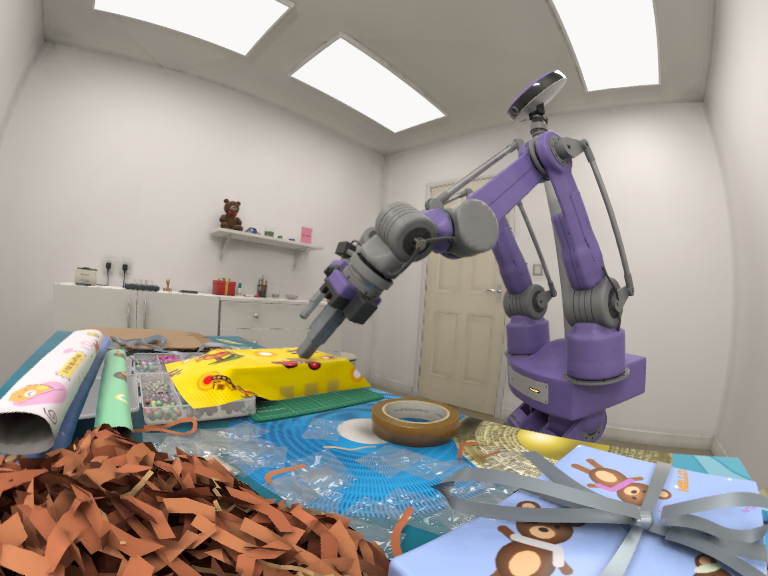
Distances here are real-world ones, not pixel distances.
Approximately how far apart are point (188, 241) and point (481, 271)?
2282 millimetres

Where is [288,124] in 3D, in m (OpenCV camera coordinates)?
(-0.848, -1.451, 2.476)

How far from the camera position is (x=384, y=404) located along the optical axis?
38.4cm

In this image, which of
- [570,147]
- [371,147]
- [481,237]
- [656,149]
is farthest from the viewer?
[371,147]

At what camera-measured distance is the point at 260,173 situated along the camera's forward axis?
2.330 metres

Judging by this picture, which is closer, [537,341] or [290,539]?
[290,539]

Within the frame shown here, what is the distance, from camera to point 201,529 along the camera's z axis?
75mm

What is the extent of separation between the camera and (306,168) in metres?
2.657

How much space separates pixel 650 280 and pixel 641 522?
230.4cm

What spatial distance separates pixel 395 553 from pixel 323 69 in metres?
2.426

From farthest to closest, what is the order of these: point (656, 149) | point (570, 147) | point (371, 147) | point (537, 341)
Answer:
point (371, 147) > point (656, 149) > point (537, 341) > point (570, 147)

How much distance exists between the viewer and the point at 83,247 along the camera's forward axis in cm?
136.6

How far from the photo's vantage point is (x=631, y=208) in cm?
171.7

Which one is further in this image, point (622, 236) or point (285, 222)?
point (285, 222)

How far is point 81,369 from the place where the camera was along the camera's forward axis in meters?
0.207

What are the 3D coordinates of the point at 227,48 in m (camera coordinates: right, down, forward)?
(-1.035, -1.584, 1.498)

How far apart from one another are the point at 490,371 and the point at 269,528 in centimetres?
255.0

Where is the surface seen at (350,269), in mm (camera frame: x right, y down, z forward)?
(-46, -25, 431)

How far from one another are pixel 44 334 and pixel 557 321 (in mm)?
3523

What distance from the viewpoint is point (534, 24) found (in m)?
1.224

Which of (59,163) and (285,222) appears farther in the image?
(285,222)

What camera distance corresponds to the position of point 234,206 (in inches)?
80.16

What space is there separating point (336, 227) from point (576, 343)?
260.0cm
